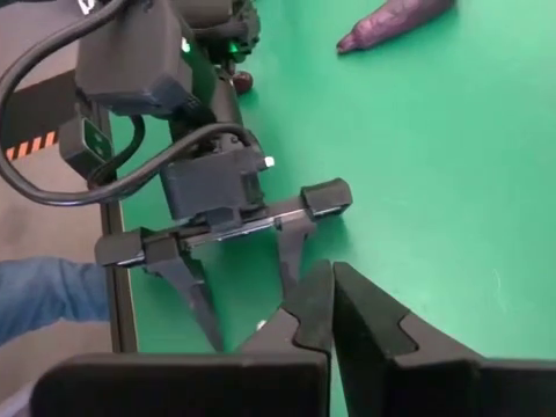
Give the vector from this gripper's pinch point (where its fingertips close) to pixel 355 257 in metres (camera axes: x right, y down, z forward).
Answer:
(0.044, 0.020, 0.184)

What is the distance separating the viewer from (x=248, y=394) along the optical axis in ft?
0.117

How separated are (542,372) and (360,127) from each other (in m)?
0.341

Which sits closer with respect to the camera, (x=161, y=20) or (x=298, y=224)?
(x=161, y=20)

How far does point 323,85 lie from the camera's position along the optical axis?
0.396 metres

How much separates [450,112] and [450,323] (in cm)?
19.8

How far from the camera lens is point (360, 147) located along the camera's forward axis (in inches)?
13.57

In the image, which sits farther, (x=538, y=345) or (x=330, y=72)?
(x=330, y=72)

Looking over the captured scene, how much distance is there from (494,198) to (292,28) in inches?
12.17

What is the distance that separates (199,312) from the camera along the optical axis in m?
0.283

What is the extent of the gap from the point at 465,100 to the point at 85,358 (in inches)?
15.32

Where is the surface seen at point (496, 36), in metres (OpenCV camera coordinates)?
(0.233, -0.183, 0.383)

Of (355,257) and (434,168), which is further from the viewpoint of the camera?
(434,168)

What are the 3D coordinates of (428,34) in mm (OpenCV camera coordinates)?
(167, -194, 405)

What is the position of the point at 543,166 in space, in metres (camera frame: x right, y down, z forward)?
(0.222, -0.035, 0.298)

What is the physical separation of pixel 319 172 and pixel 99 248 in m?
0.189

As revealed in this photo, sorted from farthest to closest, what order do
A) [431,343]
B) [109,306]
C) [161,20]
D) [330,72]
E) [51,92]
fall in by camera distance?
[51,92], [330,72], [109,306], [161,20], [431,343]

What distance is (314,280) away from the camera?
0.291ft

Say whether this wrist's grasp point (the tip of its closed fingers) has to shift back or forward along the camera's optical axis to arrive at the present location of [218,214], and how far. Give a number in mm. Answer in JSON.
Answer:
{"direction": "forward", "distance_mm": 162}

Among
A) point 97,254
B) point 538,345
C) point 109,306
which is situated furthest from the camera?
point 109,306

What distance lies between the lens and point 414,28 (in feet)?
1.352

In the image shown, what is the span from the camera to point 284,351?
0.058 metres

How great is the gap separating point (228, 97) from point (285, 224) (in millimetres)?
105

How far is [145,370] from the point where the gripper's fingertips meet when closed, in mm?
79

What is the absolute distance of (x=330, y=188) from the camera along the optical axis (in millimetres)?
279

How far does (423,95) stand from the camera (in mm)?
362

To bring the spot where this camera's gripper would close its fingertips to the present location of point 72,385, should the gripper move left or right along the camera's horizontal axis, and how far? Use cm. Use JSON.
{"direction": "left", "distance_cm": 3.6}
